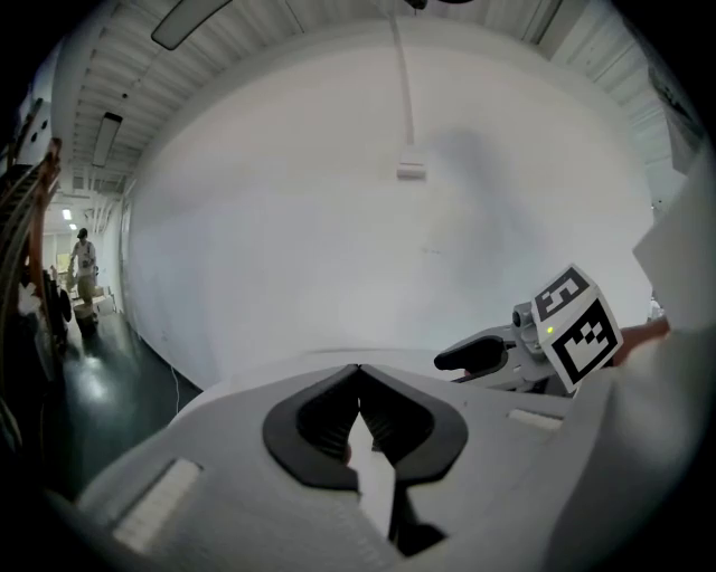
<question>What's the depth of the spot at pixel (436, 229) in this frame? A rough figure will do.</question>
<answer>About 46 centimetres.</answer>
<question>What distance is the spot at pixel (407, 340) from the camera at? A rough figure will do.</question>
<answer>About 52 centimetres.</answer>
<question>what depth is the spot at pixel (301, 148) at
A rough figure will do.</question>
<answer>About 50 centimetres.</answer>
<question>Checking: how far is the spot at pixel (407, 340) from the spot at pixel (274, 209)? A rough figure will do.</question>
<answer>About 65 centimetres.</answer>
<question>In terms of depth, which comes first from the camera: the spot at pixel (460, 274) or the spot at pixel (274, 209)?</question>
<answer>The spot at pixel (460, 274).</answer>
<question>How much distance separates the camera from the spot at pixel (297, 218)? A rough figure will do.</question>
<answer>About 54 centimetres.</answer>
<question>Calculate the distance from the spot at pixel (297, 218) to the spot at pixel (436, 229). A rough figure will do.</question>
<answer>About 46 centimetres.</answer>
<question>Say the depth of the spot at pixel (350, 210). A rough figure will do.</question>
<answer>About 50 centimetres.</answer>
